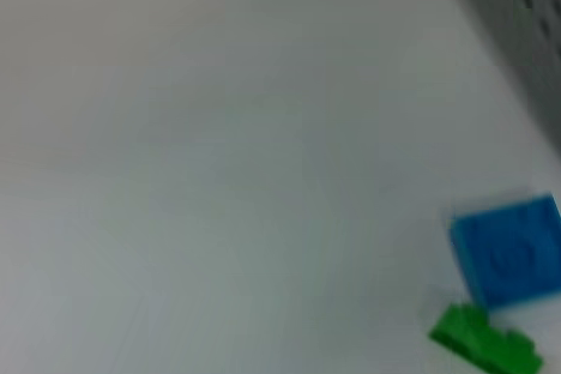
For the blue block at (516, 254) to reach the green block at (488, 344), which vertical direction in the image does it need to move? Down
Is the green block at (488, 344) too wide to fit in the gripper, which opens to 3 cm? No
